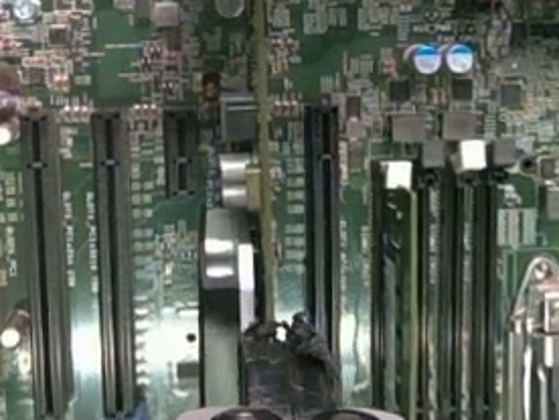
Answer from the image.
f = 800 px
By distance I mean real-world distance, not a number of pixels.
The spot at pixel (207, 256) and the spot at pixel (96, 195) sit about 7.5 centimetres from each other.
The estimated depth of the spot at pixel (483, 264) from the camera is 24.5 centimetres.
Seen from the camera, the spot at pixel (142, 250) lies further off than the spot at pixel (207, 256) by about 6.8 centimetres.
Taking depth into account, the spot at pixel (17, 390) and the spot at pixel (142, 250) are 5.7 centimetres apart.
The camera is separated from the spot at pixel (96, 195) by 23.3 centimetres.
